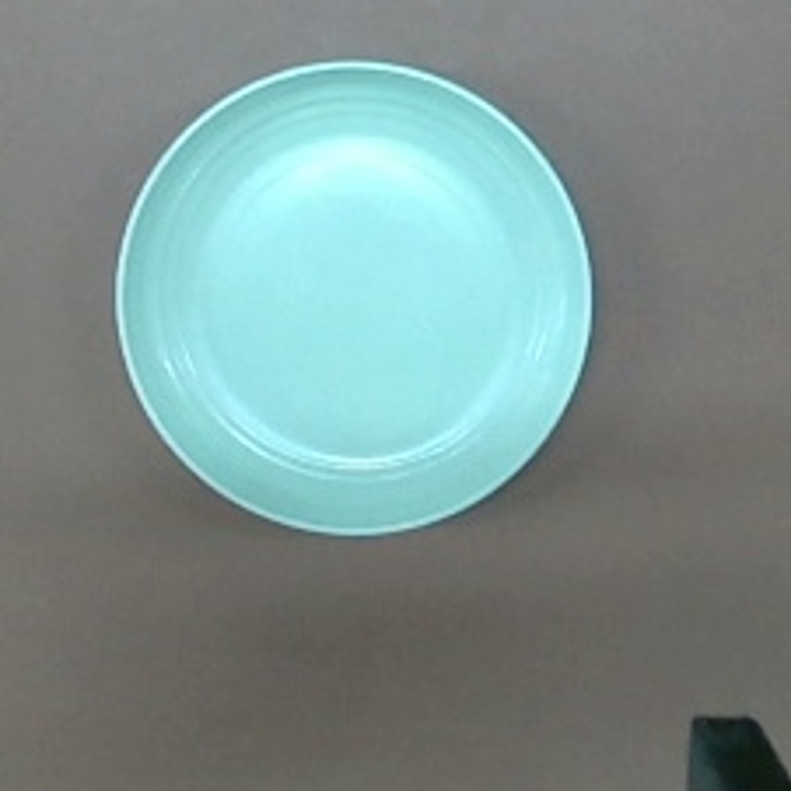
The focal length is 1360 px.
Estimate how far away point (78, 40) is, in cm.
58.4
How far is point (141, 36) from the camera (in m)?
0.584
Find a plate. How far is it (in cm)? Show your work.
Location: (355, 281)
Edges: (117, 299), (589, 299)
Apparent span = 589 − 117 = 472 px
Actual span ≈ 19.6 cm
Distance = focal length × actual span / apparent span = 1360 × 19.6 / 472 = 56.5 cm
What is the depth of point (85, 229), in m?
0.590
